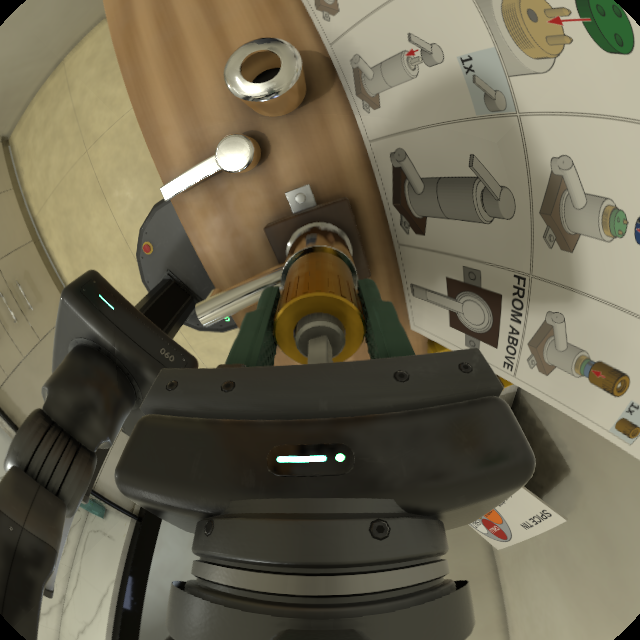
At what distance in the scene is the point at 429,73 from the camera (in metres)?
0.101

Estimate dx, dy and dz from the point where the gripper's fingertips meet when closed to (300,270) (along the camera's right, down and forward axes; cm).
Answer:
(-1.1, -1.3, -1.6)

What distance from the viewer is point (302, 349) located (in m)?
0.125

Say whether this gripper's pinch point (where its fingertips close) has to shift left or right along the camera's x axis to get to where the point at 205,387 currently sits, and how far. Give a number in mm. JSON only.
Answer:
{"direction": "left", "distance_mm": 35}

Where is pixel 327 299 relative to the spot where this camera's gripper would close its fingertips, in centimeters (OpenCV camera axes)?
(0.4, 0.5, -4.4)

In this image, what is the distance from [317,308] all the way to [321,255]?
0.173ft

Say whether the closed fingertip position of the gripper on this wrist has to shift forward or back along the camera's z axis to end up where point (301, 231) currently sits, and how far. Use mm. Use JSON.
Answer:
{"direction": "forward", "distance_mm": 54}

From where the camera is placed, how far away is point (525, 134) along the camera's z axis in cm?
8.3

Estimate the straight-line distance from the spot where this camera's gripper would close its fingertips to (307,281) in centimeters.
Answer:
3.6

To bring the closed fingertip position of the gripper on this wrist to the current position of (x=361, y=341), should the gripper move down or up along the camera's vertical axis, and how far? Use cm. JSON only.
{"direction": "down", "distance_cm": 2.6}

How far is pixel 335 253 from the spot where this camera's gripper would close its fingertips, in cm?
3.1

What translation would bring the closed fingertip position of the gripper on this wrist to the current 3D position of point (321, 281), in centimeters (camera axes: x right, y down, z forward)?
(0.1, -0.4, -3.5)

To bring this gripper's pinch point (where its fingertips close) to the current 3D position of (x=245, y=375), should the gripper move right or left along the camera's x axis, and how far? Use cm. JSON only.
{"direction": "left", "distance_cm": 2.2}

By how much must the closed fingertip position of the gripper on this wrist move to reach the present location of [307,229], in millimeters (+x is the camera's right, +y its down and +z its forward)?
(-10, -61, 48)

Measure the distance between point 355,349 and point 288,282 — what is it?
5.2cm

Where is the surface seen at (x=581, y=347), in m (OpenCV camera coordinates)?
(0.174, 0.018, 0.111)

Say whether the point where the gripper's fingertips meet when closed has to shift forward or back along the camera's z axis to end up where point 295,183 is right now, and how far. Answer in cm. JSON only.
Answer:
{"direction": "forward", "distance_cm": 5.4}

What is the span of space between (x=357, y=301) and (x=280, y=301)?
0.039 meters

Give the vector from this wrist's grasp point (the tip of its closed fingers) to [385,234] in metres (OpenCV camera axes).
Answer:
(0.065, -0.070, 0.080)

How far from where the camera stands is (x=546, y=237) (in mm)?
108
